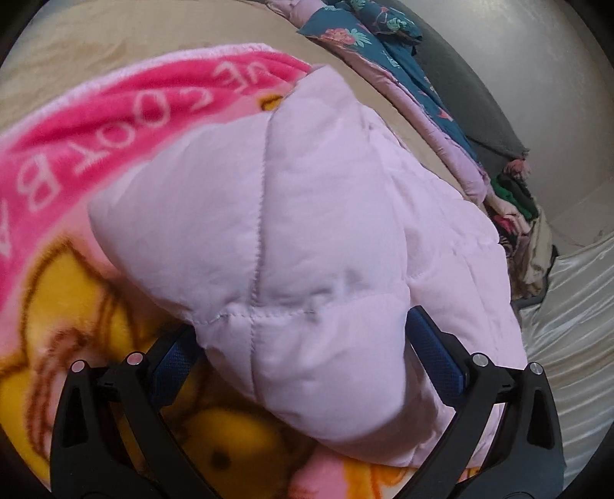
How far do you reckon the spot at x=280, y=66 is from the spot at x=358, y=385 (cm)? 40.3 centimetres.
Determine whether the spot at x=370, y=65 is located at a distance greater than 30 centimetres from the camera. Yes.
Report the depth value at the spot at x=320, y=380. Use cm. 6.5 centimetres.
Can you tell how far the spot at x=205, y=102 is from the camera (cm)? 18.3 centimetres.
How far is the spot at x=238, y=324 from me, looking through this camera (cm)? 6.7 centimetres.
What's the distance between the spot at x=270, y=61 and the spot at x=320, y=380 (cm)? 40.1 centimetres.
